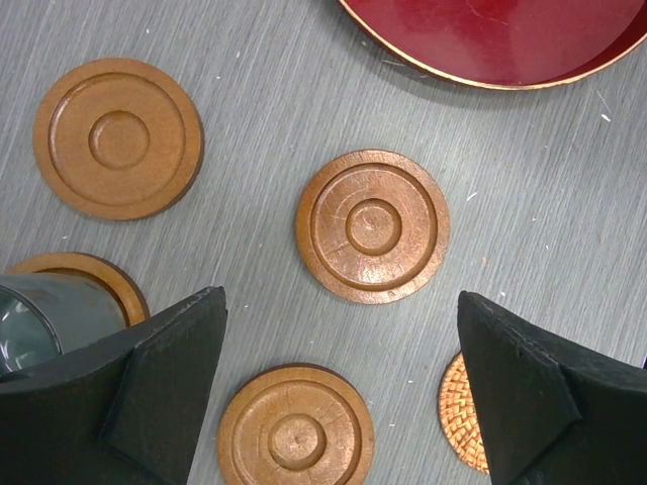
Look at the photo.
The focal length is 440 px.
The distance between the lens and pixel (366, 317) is 12.5 in.
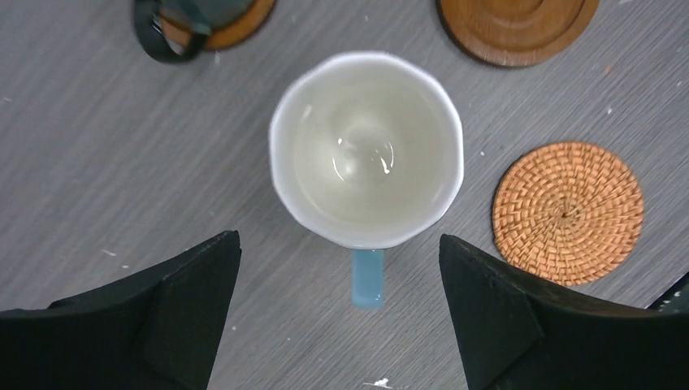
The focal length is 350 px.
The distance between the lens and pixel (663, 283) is 10.3 in.
